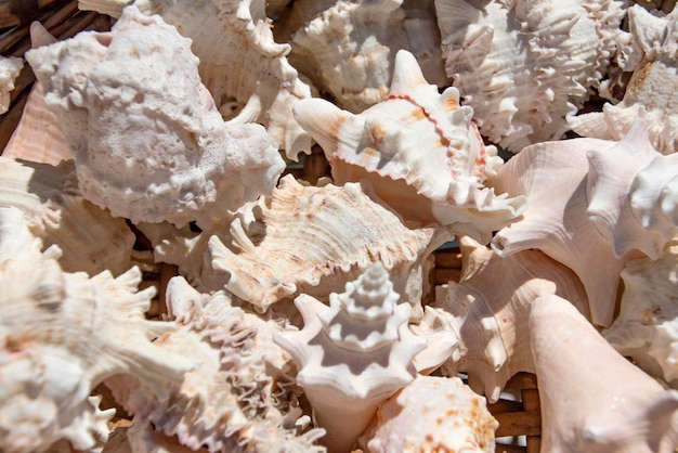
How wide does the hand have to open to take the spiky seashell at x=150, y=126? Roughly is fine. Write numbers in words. Seven centimetres
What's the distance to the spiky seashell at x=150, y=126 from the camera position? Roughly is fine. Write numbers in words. Thirty-six centimetres
